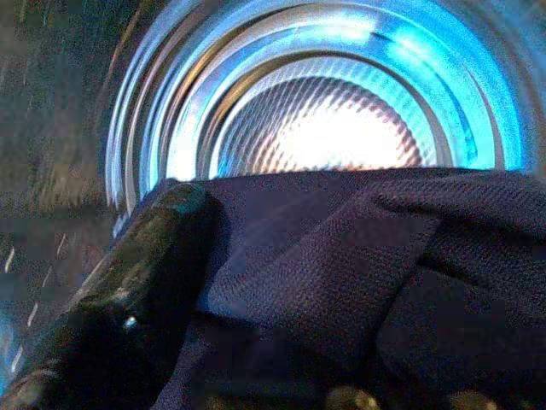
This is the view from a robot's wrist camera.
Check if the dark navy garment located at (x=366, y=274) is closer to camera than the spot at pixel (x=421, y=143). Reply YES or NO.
YES
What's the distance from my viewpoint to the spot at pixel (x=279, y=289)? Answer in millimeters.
~64 mm
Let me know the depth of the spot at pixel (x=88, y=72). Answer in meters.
~0.42 m
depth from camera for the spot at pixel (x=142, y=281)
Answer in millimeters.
~60 mm
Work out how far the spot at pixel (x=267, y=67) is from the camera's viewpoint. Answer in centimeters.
~46 cm
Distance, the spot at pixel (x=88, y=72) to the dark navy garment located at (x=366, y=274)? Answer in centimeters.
~46 cm
